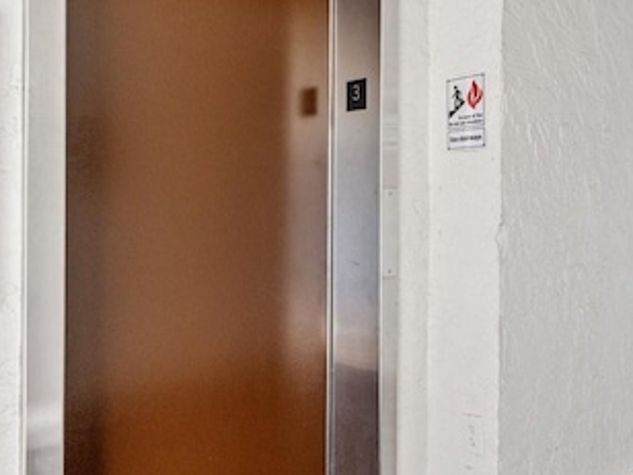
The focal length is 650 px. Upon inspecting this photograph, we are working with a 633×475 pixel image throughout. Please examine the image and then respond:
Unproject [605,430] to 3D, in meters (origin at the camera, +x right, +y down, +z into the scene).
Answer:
(1.10, 0.74, 2.42)

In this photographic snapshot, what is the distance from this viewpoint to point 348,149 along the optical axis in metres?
2.09

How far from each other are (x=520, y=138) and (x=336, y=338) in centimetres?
88

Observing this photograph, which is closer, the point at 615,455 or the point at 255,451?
the point at 255,451

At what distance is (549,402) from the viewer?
85.3 inches

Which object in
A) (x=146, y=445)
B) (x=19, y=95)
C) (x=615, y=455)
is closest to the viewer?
(x=19, y=95)

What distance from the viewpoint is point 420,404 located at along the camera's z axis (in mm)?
2174

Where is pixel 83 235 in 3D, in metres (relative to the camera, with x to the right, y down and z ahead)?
(-0.56, -0.01, 1.70)

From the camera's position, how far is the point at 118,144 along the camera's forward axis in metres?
1.74

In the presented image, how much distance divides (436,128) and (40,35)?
3.90 ft

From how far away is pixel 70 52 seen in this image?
1.65 metres

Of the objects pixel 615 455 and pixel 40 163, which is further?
pixel 615 455

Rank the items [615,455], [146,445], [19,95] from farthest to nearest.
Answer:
[615,455] → [146,445] → [19,95]

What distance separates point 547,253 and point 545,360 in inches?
14.1

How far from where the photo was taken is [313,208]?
6.98ft

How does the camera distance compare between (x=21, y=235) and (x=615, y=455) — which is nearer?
(x=21, y=235)

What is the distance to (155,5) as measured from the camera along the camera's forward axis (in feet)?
5.84

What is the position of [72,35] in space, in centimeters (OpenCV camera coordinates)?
(-58, -49, 165)

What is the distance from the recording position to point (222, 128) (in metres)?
1.92

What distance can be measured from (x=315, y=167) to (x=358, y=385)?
0.71 meters

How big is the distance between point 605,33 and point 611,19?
0.27ft

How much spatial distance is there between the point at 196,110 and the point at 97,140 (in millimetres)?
284

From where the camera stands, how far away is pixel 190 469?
1.93 meters
